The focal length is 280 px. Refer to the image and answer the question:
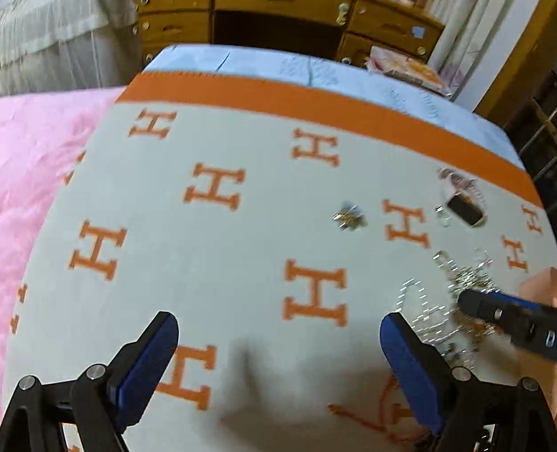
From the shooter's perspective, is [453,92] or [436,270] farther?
[453,92]

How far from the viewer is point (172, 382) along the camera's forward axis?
0.15 m

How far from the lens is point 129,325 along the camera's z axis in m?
0.16

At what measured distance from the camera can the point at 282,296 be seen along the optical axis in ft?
0.62

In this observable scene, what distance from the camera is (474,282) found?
214mm

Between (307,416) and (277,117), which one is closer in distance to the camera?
(307,416)

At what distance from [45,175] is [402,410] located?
59.6 centimetres

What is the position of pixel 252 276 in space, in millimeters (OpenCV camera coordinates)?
(-18, 36, 193)

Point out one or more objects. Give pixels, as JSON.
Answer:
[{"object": "wooden desk", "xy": [278, 2]}]

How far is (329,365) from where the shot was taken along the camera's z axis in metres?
0.17

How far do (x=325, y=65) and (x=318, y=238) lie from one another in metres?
0.31

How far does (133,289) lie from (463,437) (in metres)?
0.20

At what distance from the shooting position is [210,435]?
13.3cm

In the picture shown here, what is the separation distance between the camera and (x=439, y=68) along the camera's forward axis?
82.2 cm

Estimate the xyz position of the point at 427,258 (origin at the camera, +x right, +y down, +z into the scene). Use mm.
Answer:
(133, 27, 220)

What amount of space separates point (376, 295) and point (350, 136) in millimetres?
178

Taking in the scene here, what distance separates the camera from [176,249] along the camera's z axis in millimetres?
195

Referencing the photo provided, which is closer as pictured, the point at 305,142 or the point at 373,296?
the point at 373,296
